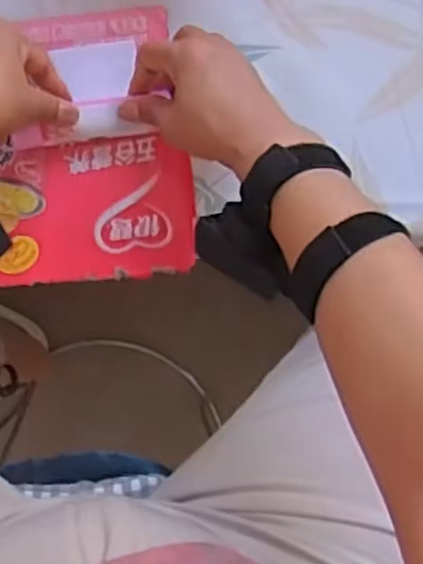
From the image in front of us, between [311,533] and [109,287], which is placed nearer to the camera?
[311,533]

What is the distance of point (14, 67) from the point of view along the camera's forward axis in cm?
46.0

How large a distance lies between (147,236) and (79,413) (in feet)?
1.791

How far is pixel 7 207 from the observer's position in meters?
0.556

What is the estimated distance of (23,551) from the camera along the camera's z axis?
44.3 centimetres

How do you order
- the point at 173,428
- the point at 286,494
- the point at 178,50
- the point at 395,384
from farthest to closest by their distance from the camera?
the point at 173,428 > the point at 286,494 > the point at 178,50 > the point at 395,384

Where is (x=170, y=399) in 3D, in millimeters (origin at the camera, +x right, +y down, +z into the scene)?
(-60, 165, 1068)

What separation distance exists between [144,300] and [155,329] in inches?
1.75

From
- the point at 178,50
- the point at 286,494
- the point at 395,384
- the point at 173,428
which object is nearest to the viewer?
the point at 395,384

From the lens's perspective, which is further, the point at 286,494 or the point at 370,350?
the point at 286,494

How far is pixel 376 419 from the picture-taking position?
368mm

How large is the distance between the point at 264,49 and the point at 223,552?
365 mm

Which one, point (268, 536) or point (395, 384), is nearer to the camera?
point (395, 384)

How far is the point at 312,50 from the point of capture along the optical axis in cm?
58.8

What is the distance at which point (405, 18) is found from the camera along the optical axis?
59.7 centimetres

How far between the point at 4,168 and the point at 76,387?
0.550 m

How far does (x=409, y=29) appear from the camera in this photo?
59.7 cm

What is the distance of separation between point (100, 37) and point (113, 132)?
79mm

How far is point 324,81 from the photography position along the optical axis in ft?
1.940

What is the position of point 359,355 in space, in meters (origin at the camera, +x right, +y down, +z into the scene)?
(0.070, 0.035, 0.373)

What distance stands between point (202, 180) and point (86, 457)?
25.2cm

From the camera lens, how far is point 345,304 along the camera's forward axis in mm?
381

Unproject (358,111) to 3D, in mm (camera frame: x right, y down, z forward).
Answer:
(114, -134, 594)
